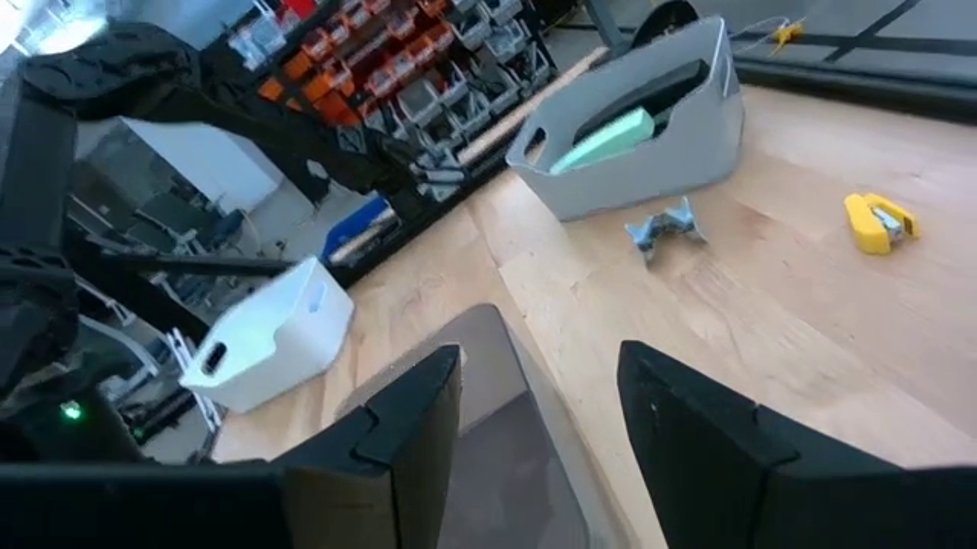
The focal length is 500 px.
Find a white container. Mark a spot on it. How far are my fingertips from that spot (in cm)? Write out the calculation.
Where the fingertips would meet: at (538, 363), depth: about 10.9 cm
White container: at (280, 333), depth: about 54.0 cm
Forward = object depth - fingertip depth = 54.0 - 10.9 = 43.1 cm
Right of the fingertips: about -24.1 cm
Down from the fingertips: about 4.1 cm
Total distance = sqrt(forward^2 + right^2 + down^2) = sqrt(43.1^2 + (-24.1)^2 + 4.1^2) = 49.6 cm
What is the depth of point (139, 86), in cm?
41.4
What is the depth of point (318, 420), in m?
0.512
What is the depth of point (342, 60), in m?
2.168
